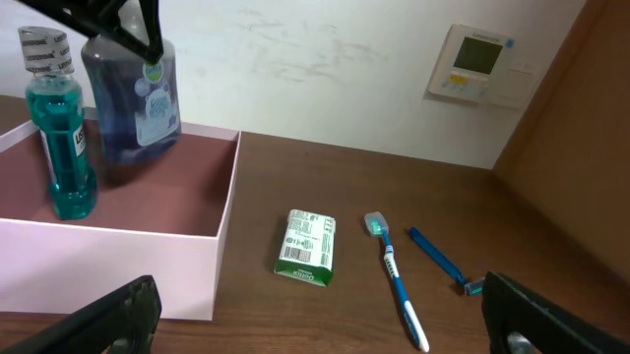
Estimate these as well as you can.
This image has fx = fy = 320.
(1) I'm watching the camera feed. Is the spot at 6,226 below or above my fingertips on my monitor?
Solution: Above
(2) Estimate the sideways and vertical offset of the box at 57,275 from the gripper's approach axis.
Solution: Left 0.177 m, then down 0.083 m
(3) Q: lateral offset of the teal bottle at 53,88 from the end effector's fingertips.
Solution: Left 0.222 m
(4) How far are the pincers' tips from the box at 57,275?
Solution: Roughly 0.218 m
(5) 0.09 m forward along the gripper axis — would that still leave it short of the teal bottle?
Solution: Yes
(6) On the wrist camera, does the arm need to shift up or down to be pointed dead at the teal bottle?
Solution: Up
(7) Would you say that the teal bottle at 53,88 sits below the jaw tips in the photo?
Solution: No
